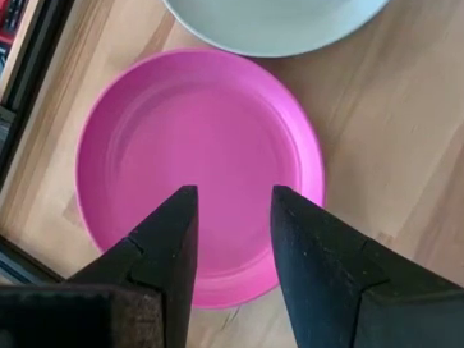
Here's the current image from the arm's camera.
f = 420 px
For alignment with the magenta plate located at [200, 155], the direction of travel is left.
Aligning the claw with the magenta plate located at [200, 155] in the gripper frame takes 13 millimeters to the left and 75 millimeters down.
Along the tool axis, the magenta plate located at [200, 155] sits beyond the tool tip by 209 millimeters.
